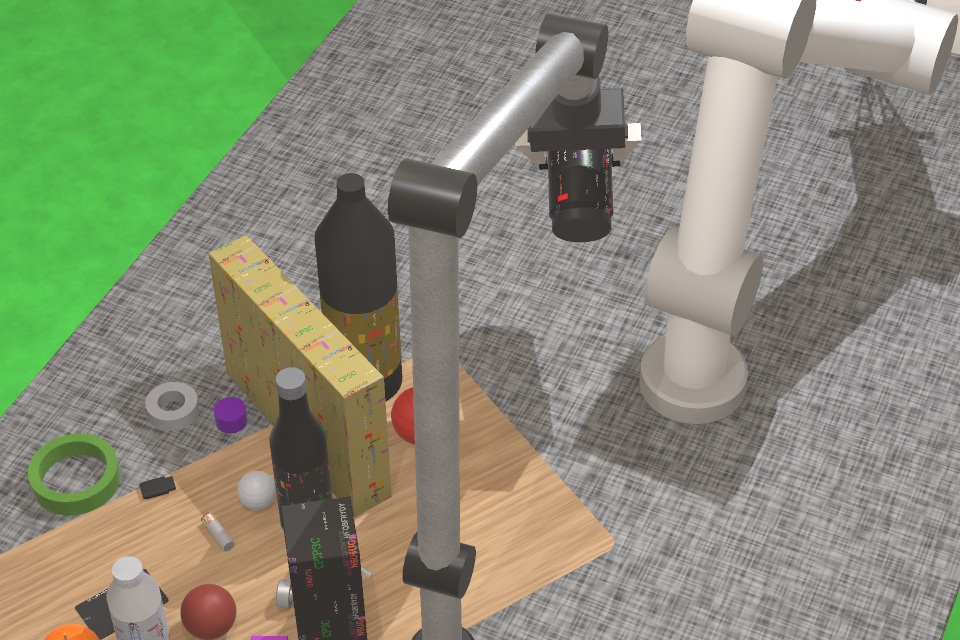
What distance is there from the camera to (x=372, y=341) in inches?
82.27

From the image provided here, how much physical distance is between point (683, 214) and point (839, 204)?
0.47m

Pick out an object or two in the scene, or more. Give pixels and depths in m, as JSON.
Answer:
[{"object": "bottle", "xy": [136, 603], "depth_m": 1.846}]

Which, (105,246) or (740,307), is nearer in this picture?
(740,307)

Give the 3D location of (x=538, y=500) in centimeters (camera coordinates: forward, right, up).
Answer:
(206.6, 6.5, -20.2)

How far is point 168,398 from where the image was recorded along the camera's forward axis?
2.17 meters

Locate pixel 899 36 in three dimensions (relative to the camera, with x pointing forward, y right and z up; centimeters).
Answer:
(204.1, 46.3, 31.3)

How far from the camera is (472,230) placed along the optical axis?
2.38 meters

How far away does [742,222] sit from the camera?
1983 mm

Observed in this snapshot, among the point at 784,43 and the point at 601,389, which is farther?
the point at 601,389

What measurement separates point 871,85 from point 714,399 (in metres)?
0.68

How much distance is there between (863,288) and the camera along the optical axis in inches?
90.43

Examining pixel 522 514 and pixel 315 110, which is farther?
pixel 315 110

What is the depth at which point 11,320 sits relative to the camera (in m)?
3.37

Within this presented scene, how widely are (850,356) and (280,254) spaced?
0.72 m

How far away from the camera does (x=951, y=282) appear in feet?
7.56

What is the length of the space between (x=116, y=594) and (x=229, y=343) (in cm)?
39.3

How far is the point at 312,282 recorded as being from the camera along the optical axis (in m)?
2.31
